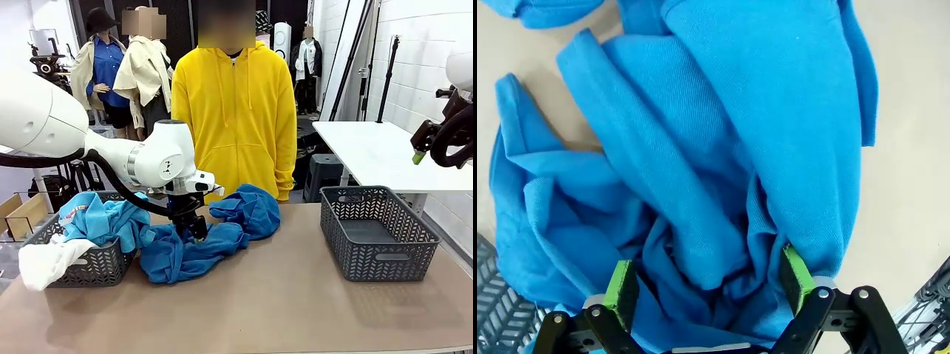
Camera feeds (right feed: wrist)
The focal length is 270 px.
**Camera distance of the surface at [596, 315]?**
Approximately 0.09 m.

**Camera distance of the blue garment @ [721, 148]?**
Approximately 0.13 m.

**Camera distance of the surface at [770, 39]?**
Approximately 0.10 m.

